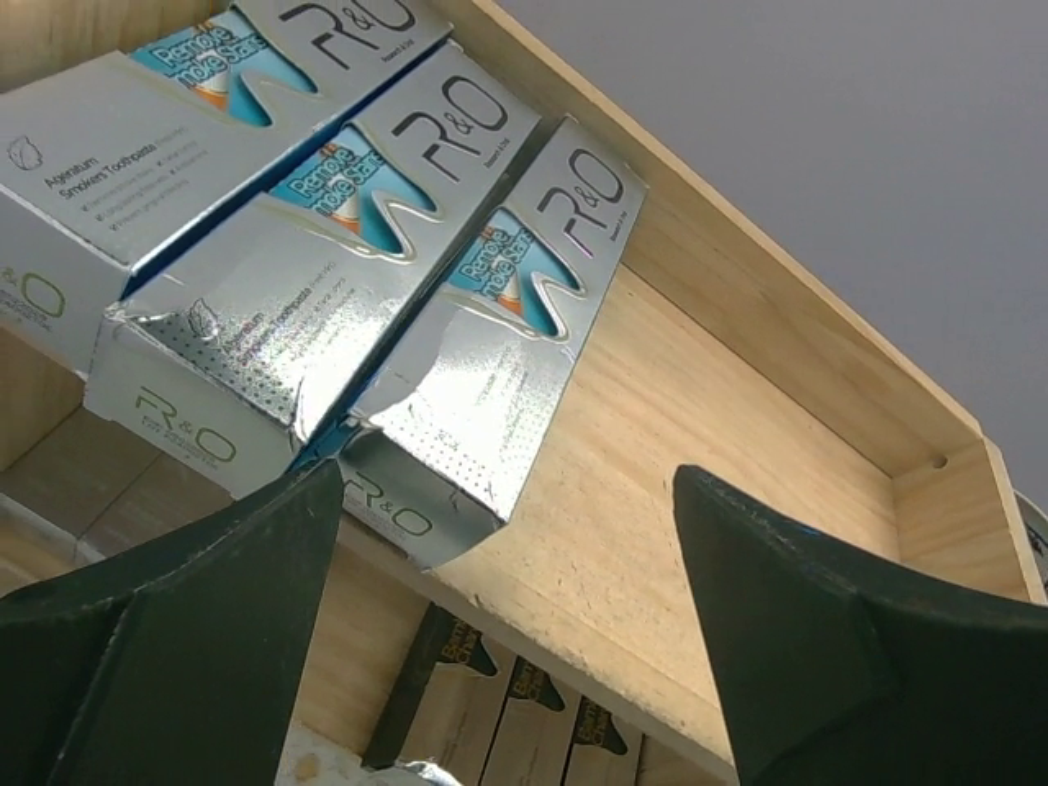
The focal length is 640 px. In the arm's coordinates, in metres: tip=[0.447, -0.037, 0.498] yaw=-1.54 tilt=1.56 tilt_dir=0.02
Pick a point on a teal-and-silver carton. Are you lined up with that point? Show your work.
Teal-and-silver carton: at (449, 424)
Spot straight below the gripper: (491, 487)
Offset right in the image: about -0.013 m
Offset up in the image: about 0.012 m
Image right, in the arm's axes = (cos(yaw), sin(yaw)) = (cos(-1.54), sin(-1.54)) = (0.031, -1.000)
Image up, in the arm's axes = (-sin(yaw), cos(yaw)) = (1.000, 0.031)
Move = offset right * image right + offset up * image up = -0.013 * (0.031, -1.000) + 0.012 * (1.000, 0.031) = (0.012, 0.013) m
Goal = tip + move = (0.447, -0.037) + (0.012, 0.013) = (0.459, -0.024) m
Distance to move = sqrt(0.012^2 + 0.013^2) = 0.018 m
Lined up (within 0.02 m)? 0.018 < 0.02, so yes
